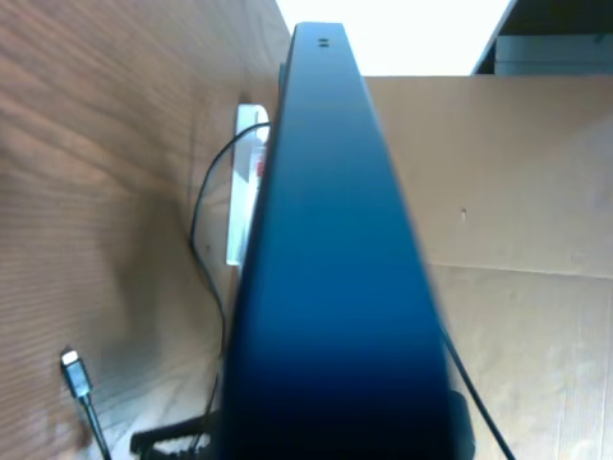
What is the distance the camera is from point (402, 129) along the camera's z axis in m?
0.91

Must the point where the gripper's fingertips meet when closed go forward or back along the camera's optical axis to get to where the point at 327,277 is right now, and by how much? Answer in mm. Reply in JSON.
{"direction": "back", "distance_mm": 40}

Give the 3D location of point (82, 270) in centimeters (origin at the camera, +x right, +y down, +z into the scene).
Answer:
(-14.8, 2.7, 27.2)

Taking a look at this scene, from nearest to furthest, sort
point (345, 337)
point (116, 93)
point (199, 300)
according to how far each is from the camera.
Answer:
point (345, 337) < point (116, 93) < point (199, 300)

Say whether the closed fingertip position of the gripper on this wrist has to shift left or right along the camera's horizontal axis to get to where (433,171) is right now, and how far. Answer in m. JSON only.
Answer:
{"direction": "right", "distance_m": 0.275}

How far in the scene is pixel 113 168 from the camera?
29.6 cm

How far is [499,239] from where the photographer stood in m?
0.86

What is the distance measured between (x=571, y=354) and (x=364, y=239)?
95.5 centimetres

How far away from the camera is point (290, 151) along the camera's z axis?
3.16 inches

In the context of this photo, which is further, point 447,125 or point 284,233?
point 447,125

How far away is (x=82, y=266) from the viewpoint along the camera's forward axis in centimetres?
27.2

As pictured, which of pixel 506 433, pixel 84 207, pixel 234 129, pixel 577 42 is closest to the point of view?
pixel 84 207

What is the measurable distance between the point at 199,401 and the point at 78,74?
379mm

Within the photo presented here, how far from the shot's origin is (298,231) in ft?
0.20

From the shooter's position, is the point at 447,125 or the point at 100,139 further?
the point at 447,125

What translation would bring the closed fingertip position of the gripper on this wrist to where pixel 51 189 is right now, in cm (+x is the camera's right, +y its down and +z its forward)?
(-14.8, -5.7, 14.6)

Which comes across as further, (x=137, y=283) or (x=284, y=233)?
(x=137, y=283)

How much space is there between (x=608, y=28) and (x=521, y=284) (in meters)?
0.56

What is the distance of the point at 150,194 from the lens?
349mm

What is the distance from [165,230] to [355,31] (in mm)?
554

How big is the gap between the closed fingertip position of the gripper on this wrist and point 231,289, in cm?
48.0

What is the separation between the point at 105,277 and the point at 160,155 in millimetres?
119

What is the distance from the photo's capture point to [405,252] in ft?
0.20

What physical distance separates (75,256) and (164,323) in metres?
0.14

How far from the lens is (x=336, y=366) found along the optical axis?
4.6 centimetres

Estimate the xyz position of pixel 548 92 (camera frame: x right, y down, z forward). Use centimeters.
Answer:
(50.4, -28.6, 85.5)

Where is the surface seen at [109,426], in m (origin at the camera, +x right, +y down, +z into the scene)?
(-0.151, 0.150, 0.315)
